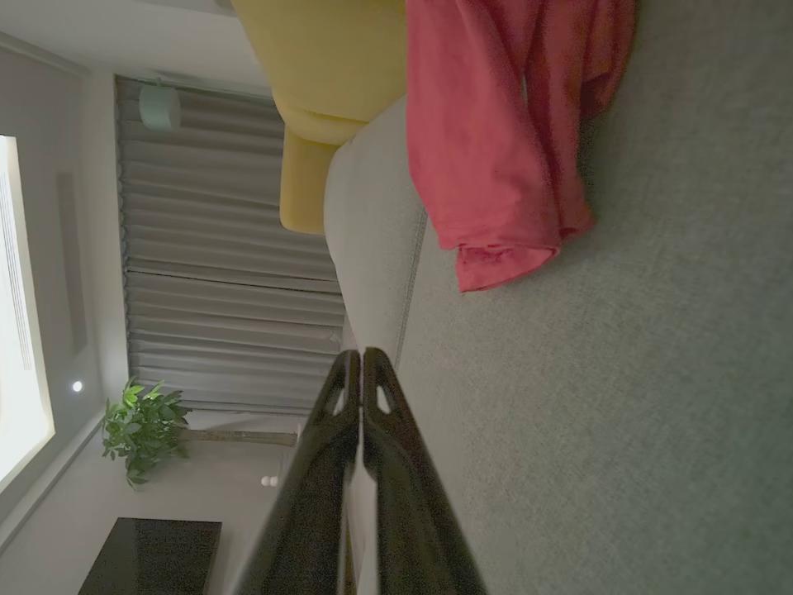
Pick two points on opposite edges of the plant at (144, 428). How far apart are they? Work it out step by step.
Real span ~ 70.6 cm
Opposite edges: (142, 482), (147, 392)
Apparent span = sqrt((147 - 142)**2 + (482 - 392)**2) = 90 px
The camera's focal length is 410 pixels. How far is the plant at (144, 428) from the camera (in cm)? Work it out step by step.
Depth = focal length * real span / apparent span = 410 * 70.6 / 90 = 321.6 cm
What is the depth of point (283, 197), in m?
2.78
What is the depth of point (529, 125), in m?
0.15
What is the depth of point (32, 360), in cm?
269.1
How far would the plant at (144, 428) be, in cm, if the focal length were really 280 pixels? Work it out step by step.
Depth = focal length * real span / apparent span = 280 * 70.6 / 90 = 219.6 cm
